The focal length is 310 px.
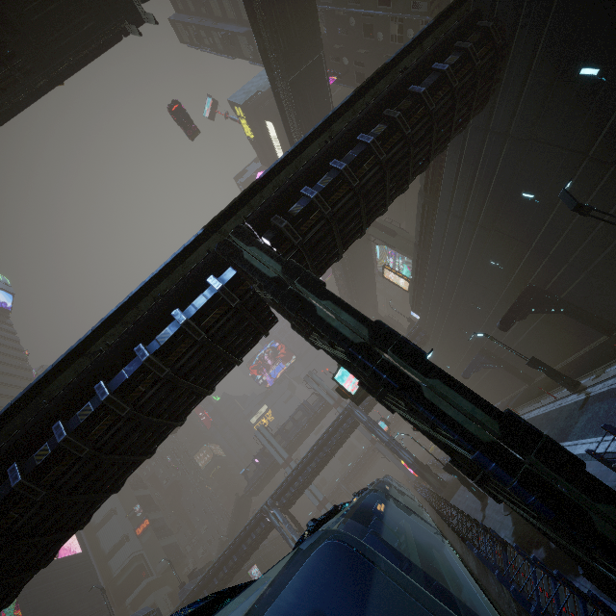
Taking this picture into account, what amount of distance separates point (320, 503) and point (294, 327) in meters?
52.5

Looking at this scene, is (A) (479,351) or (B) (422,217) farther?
(A) (479,351)

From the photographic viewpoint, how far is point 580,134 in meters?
12.3

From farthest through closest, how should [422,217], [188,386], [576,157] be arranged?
1. [422,217]
2. [576,157]
3. [188,386]

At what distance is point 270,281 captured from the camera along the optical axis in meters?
8.29

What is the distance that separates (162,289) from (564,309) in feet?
72.2

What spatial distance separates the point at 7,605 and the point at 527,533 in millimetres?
16607

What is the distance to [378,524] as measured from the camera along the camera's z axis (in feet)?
26.1

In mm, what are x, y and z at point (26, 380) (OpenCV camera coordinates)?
(-50159, 12947, 54875)

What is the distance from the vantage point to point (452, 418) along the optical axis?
583 cm

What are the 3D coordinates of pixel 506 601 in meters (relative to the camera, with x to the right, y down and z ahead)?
(6.86, 10.12, 10.63)

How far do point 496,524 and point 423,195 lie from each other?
18949 mm

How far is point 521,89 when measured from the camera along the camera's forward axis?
40.8 ft

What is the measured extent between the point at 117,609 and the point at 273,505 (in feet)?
159

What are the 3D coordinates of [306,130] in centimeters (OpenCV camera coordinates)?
(-13, -1581, 2742)

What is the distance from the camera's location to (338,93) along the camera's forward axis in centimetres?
4434

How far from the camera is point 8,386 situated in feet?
165

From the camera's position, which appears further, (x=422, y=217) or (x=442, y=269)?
(x=442, y=269)

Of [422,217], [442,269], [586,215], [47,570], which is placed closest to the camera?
[586,215]

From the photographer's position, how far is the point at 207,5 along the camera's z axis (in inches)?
1519

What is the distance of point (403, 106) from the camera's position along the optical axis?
10.3 metres

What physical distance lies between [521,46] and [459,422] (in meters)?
14.0

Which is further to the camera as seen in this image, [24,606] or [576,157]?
[24,606]
